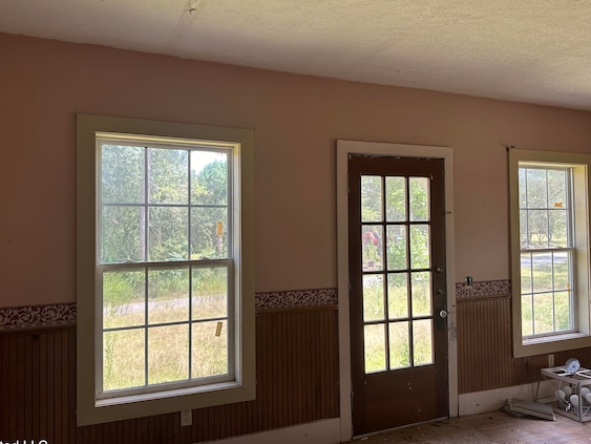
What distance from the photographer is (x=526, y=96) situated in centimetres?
378

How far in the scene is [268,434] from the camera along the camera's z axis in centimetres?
292

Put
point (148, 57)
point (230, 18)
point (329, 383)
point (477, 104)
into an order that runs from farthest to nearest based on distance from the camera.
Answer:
1. point (477, 104)
2. point (329, 383)
3. point (148, 57)
4. point (230, 18)

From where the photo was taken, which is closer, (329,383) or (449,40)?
(449,40)

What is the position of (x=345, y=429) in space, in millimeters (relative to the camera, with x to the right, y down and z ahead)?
(360, 1495, 3158)

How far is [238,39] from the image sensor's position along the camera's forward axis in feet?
8.11

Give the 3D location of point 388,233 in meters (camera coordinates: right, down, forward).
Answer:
(0.72, 0.09, 3.39)

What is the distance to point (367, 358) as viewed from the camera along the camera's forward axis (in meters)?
3.28

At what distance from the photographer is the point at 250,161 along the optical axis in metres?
2.88

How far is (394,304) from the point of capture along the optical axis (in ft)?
11.1

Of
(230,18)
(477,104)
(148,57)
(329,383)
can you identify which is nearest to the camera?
(230,18)

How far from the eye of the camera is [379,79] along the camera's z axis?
3.25 m

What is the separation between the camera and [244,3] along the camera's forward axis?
80.8 inches

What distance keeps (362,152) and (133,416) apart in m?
2.32

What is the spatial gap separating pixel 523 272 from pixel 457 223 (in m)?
0.96

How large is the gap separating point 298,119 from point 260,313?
138 cm

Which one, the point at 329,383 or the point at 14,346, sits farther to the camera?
the point at 329,383

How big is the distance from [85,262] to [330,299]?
164 centimetres

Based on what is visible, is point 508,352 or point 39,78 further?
point 508,352

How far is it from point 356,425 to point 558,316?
2364mm

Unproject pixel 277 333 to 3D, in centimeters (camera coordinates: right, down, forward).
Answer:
(-12, 76, 298)

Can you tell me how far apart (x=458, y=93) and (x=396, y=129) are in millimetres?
716

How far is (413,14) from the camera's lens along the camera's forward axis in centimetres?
221
